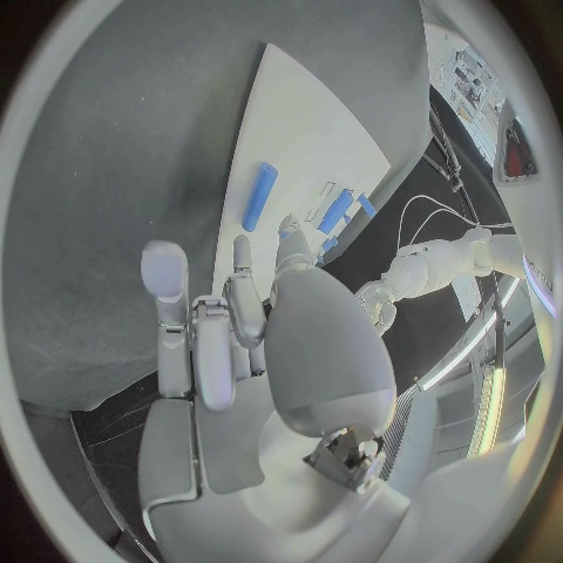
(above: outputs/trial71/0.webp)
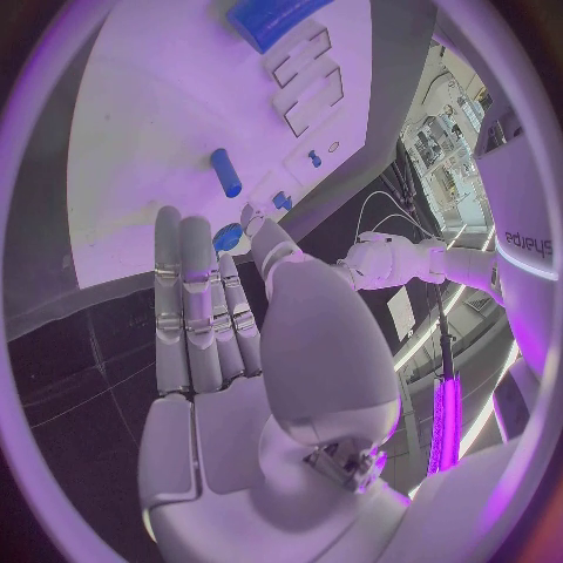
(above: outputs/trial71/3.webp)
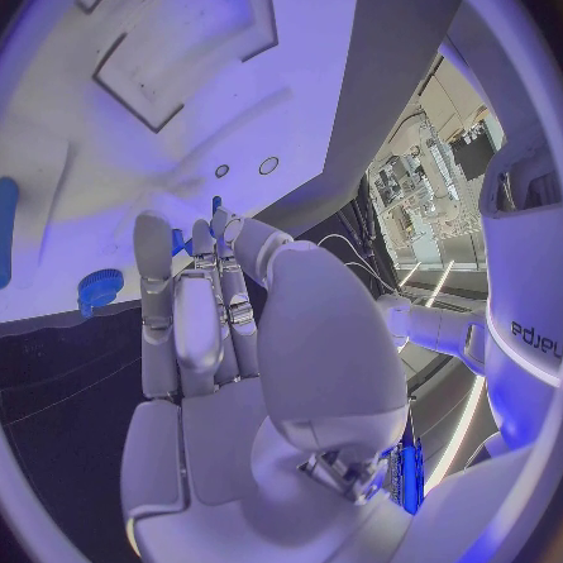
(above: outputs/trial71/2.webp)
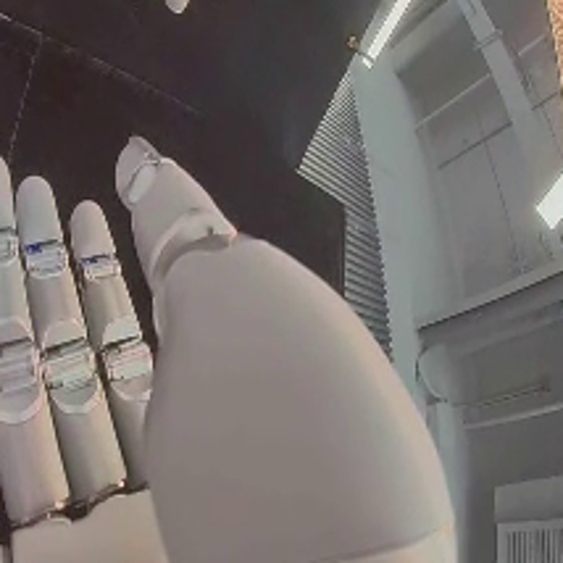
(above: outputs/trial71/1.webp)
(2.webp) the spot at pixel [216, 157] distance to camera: 0.113m
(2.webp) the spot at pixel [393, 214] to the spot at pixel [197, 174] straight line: 3.956m
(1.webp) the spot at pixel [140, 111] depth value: 0.877m
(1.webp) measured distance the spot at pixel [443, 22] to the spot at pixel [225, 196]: 2.593m
